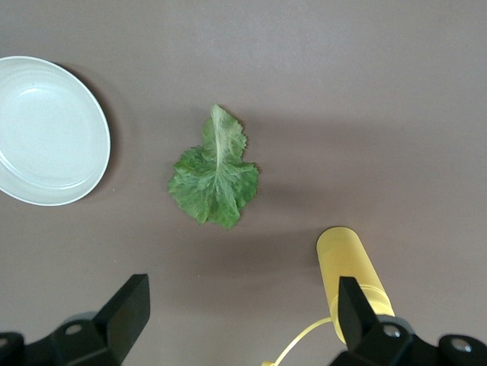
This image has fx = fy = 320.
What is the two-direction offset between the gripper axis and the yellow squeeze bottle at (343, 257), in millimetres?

Shift 104 millimetres to the right and 75 millimetres down.

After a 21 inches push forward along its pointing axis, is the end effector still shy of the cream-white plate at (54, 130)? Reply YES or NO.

NO

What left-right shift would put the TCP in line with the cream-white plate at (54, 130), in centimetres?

Approximately 28.1 centimetres to the left.

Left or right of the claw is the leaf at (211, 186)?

Left, that's it.

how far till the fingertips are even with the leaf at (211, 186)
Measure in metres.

Approximately 0.283 metres.

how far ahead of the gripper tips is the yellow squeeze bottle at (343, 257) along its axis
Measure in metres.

Approximately 0.219 metres.

